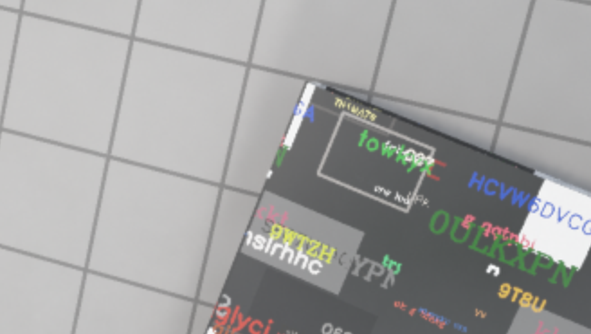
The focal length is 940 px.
<question>Next, the distance between the point at (323, 333) and the point at (80, 94). (Unit: cm)</question>
<answer>10.8 cm.</answer>
<question>How far do you reckon the point at (586, 181) is from the point at (528, 150) in cm?</question>
<answer>1.8 cm.</answer>
<question>If I'm looking through this camera, how far away is the point at (518, 287) in cm?</question>
<answer>25.1 cm.</answer>
<question>Looking at this photo, what's the depth of the point at (586, 181) in cm?</question>
<answer>27.3 cm.</answer>
<question>Is it the point at (413, 195) or the point at (191, 324) that's farther from the camera?</question>
<answer>The point at (191, 324).</answer>
<question>Say how far the point at (518, 287) is from the point at (191, 324). (Unit: cm)</question>
<answer>10.3 cm.</answer>
<question>How far away from the viewer does the point at (323, 333) sit in cm?</question>
<answer>26.0 cm.</answer>
